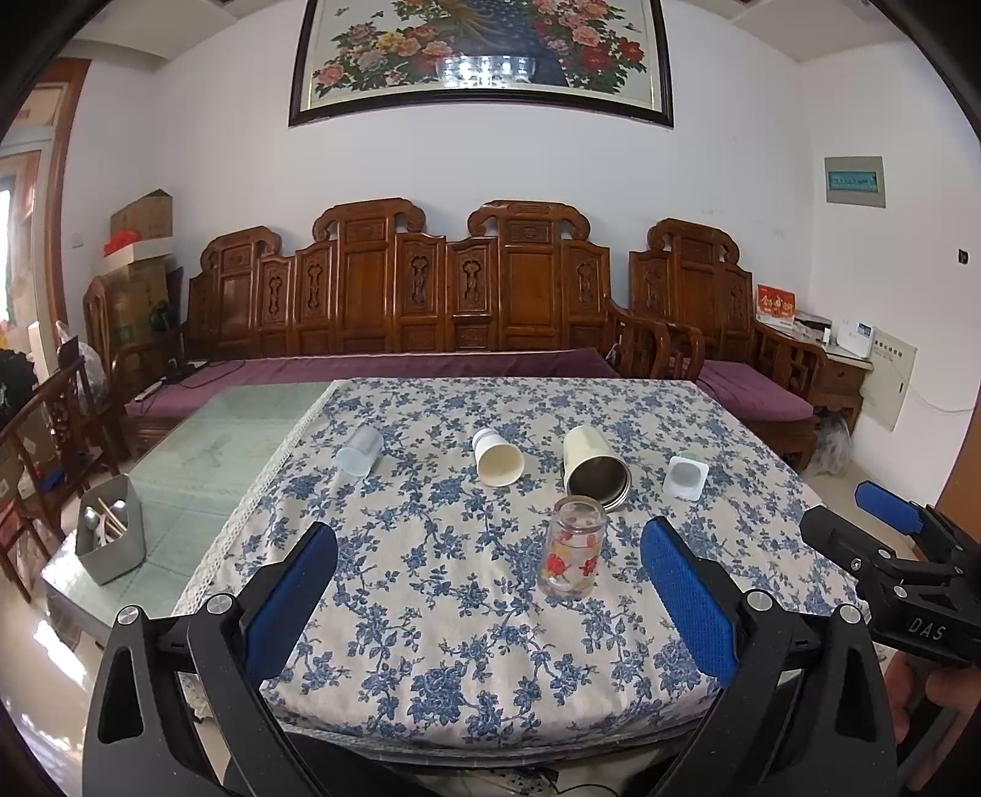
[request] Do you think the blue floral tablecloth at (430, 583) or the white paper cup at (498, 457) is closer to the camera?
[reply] Measured from the camera, the closer of the blue floral tablecloth at (430, 583) and the white paper cup at (498, 457) is the blue floral tablecloth.
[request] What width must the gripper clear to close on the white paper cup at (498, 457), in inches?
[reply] Measured across, the white paper cup at (498, 457) comes to 2.7 inches.
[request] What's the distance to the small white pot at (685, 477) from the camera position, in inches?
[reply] The small white pot at (685, 477) appears at a camera distance of 20.3 inches.
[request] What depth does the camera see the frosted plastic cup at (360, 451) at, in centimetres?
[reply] In camera coordinates, the frosted plastic cup at (360, 451) has a depth of 55.9 centimetres.
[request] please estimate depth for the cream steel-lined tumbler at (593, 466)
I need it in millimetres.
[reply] Seen from the camera, the cream steel-lined tumbler at (593, 466) lies at a depth of 509 millimetres.
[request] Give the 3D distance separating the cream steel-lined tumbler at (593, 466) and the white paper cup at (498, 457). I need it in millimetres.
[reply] The distance separating the cream steel-lined tumbler at (593, 466) and the white paper cup at (498, 457) is roughly 137 millimetres.
